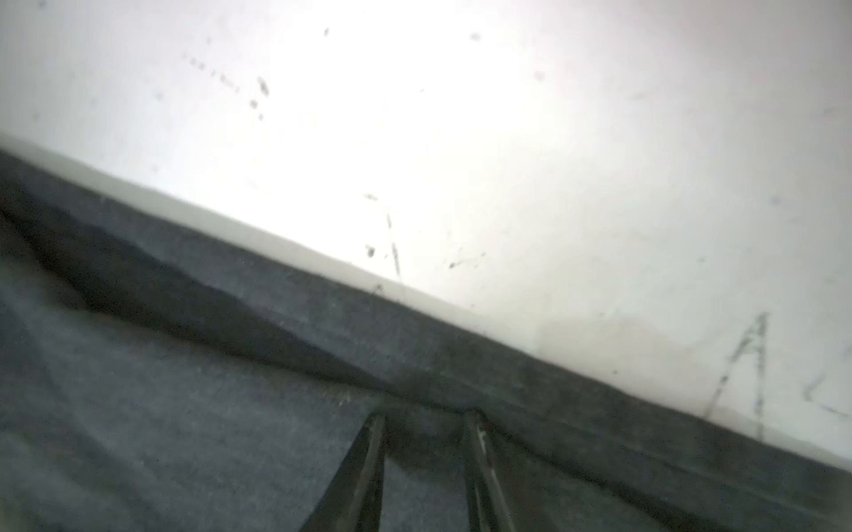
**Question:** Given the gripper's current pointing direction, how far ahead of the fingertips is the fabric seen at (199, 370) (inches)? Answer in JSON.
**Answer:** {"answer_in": 0.4}

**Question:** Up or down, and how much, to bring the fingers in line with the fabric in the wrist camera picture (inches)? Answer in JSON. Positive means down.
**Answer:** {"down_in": -0.6}

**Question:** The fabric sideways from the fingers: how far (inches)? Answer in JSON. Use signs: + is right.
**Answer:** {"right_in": -2.9}

